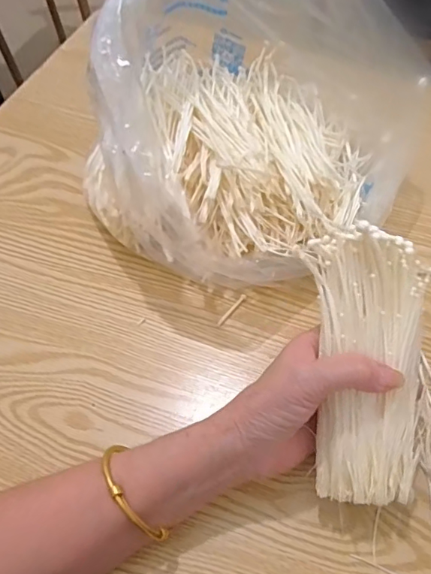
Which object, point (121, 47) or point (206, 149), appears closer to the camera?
point (121, 47)

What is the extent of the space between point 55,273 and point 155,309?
90mm

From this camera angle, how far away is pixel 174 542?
29.2 centimetres

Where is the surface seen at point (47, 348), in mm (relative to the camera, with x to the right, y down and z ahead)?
(-128, 51, 399)

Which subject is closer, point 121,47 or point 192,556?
point 192,556

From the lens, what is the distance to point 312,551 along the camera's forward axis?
0.944ft

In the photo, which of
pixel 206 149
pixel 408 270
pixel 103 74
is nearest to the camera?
pixel 408 270

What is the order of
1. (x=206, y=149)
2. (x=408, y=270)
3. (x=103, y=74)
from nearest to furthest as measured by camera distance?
(x=408, y=270) < (x=103, y=74) < (x=206, y=149)

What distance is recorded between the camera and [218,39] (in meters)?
0.48

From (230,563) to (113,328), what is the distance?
203 mm

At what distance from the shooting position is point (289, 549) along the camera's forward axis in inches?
11.44

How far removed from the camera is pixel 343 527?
0.968ft

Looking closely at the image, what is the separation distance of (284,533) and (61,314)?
0.24 metres

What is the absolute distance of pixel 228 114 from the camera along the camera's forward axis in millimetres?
414

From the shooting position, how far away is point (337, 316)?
28.1 cm

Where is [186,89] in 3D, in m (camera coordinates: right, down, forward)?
(-0.020, -0.156, 0.424)

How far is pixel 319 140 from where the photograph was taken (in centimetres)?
41.3

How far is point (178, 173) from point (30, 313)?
0.16 metres

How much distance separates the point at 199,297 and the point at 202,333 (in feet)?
0.10

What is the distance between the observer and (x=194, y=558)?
0.29 metres

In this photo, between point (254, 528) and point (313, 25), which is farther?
point (313, 25)

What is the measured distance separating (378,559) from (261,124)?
13.22 inches

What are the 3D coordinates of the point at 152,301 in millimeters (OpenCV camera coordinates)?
(-50, 14, 416)
